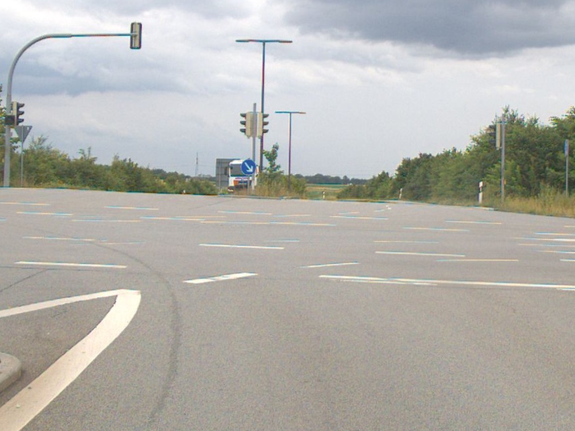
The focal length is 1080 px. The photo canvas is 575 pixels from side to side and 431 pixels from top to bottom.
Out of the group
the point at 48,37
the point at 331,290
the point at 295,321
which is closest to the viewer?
the point at 295,321

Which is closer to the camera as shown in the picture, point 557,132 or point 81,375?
point 81,375

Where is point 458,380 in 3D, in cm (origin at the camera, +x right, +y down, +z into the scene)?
(122, 113, 779)

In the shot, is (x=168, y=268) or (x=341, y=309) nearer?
(x=341, y=309)

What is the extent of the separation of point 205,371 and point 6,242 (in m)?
10.2

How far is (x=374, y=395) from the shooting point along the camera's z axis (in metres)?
7.25

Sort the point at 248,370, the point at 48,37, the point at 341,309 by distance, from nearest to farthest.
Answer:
1. the point at 248,370
2. the point at 341,309
3. the point at 48,37

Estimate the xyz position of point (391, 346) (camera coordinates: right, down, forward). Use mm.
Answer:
(874, 1045, 9086)

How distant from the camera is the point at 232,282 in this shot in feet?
43.2

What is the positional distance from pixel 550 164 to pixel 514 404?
42.6 meters

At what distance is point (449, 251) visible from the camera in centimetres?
1833

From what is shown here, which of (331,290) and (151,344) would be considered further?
(331,290)

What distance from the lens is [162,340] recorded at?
30.2 feet

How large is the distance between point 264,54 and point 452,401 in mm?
42721

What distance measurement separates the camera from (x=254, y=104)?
144 feet

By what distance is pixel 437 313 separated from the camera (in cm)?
1108

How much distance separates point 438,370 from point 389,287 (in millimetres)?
4903

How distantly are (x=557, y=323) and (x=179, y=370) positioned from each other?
441 cm

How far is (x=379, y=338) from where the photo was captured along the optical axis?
9.43 metres

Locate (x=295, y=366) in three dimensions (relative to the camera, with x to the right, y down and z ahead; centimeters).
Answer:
(7, 106, 811)

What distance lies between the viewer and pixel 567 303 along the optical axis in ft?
39.6

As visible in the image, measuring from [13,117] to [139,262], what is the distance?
30.6 m

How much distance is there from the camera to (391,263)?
1601 centimetres
